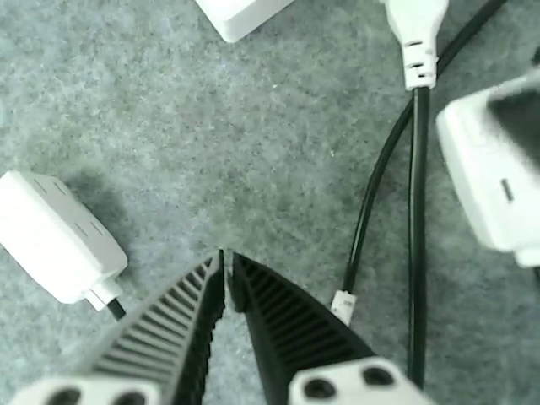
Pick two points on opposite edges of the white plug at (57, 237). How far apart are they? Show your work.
Physical span ≈ 3.1 cm
Opposite edges: (25, 268), (87, 210)
Span in the image = √((87 − 25)² + (268 − 210)²) = 85 px
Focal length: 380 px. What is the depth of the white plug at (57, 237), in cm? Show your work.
Depth = focal length × physical span / span in the image = 380 × 3.1 / 85 = 13.9 cm
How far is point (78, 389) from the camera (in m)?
0.069
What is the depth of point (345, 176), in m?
0.141
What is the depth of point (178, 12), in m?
0.151
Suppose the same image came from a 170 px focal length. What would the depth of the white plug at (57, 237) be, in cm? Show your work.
Depth = focal length × physical span / span in the image = 170 × 3.1 / 85 = 6.2 cm
